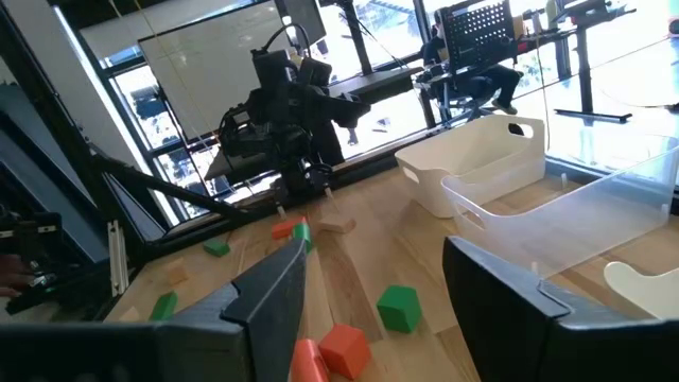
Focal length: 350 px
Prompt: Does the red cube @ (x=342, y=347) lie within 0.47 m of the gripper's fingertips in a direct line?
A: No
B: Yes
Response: B

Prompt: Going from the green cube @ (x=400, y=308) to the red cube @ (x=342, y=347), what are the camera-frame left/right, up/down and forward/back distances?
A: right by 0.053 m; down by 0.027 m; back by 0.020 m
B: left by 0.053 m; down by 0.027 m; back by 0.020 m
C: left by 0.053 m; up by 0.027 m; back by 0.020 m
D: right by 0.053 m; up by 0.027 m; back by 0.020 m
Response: B

